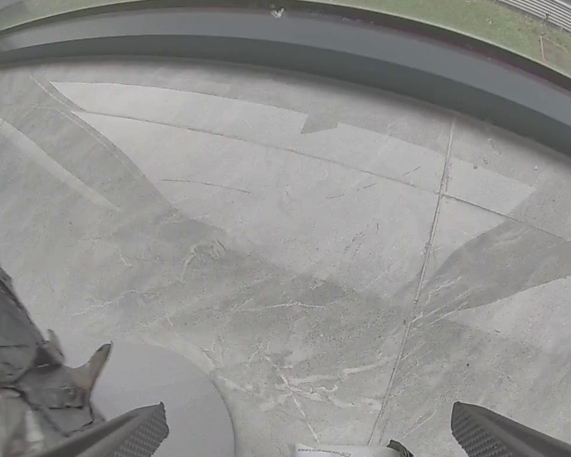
<question>Estimate the camera's range to pixel column 245, row 304. In centimetres, please.</question>
<answer>Approximately 29.3 centimetres.</answer>
<question>Which sits closer to the camera, pixel column 469, row 102 or pixel column 91, row 80, in this frame?</question>
<answer>Pixel column 469, row 102, it seems.</answer>
<question>the depth at pixel column 506, row 64? In centimetres, please.</question>
<answer>It's 30.5 centimetres away.</answer>
<question>does the camera sit more than 17 centimetres from pixel column 246, row 77
Reply YES or NO.</question>
<answer>YES</answer>
